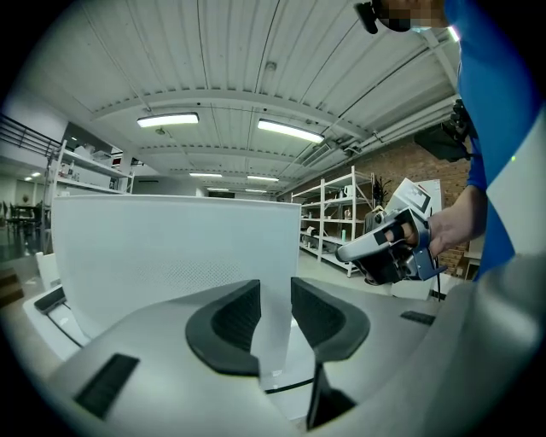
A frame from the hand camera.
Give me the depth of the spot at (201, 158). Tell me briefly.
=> 3.49 meters or so.
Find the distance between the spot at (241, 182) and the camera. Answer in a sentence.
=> It's 4.59 meters away.
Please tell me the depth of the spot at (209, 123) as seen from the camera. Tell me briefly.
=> 2.15 meters.
